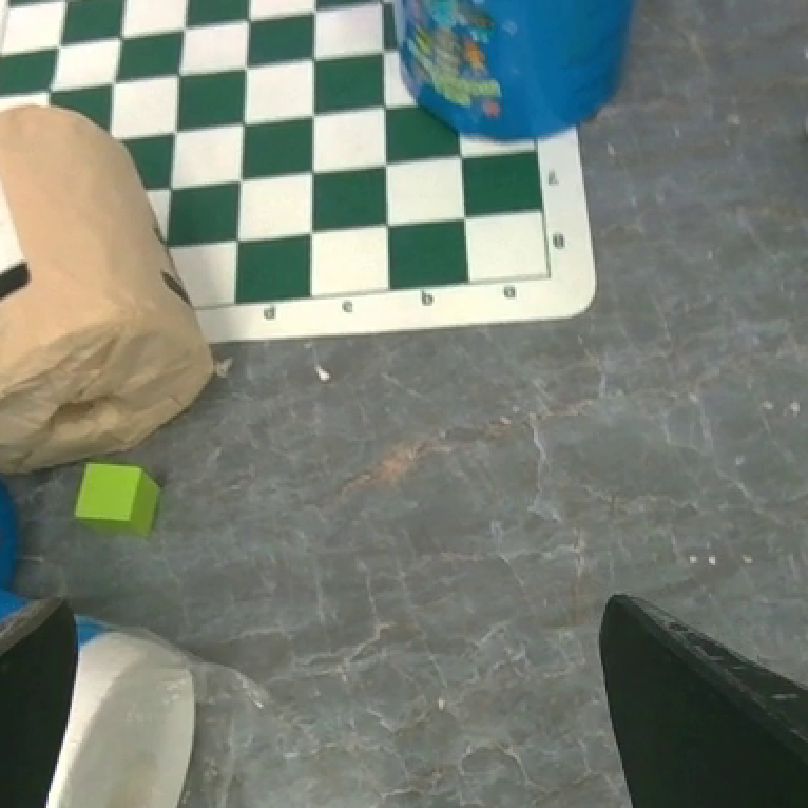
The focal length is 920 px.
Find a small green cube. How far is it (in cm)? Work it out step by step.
Position in the image: (119, 501)
Opposite edges: (75, 494), (159, 502)
Apparent span = sqrt((159 - 75)**2 + (502 - 494)**2) = 84 px
Physical span ~ 3.5 cm
Depth = focal length * physical span / apparent span = 920 * 3.5 / 84 = 38.3 cm
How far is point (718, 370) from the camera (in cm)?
39.0
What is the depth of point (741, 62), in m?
0.445
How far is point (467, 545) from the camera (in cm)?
37.9
